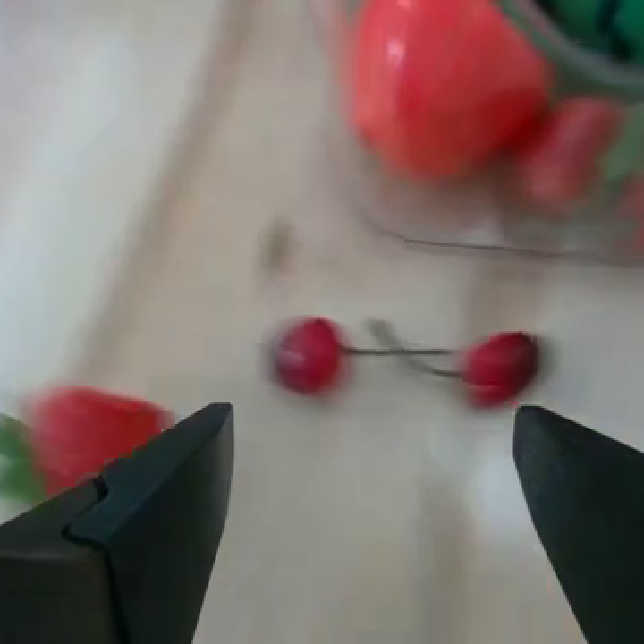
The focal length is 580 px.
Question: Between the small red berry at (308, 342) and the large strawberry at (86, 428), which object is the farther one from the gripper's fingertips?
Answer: the large strawberry

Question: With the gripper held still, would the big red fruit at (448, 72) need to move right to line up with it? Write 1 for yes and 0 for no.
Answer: 0

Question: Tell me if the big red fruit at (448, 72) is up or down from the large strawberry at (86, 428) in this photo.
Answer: up

